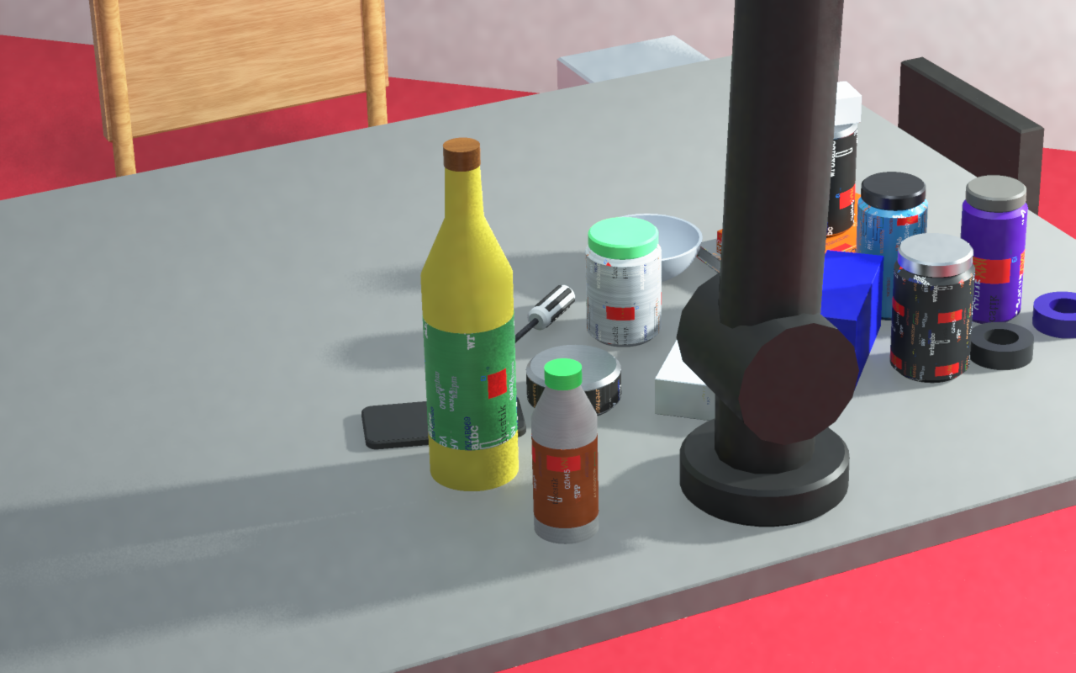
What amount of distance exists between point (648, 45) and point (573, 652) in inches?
48.43

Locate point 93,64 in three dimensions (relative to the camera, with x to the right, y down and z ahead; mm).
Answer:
(-922, -564, 5327)

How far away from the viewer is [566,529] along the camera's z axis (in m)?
2.084

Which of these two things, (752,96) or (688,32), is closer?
(752,96)

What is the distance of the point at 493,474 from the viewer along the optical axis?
2166 mm

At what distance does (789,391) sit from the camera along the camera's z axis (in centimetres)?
205.9

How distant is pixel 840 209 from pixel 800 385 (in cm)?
46.7

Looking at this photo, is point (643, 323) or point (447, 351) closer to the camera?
point (447, 351)

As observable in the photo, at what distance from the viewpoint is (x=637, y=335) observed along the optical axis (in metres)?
2.385

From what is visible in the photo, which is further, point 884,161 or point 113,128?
point 113,128

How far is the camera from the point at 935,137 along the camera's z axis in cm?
457.8

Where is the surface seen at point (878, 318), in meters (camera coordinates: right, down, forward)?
(0.317, -0.017, 2.396)

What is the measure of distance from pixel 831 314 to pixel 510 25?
2879 millimetres

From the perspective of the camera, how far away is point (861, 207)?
7.861 feet

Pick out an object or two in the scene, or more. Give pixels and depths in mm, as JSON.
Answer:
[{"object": "screwdriver", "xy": [548, 310], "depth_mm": 2422}, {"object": "jar", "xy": [623, 282], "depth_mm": 2358}]

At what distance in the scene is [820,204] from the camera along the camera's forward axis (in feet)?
6.632

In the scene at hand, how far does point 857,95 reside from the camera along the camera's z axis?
8.077 feet

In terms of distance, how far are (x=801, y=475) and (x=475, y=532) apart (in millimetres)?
272
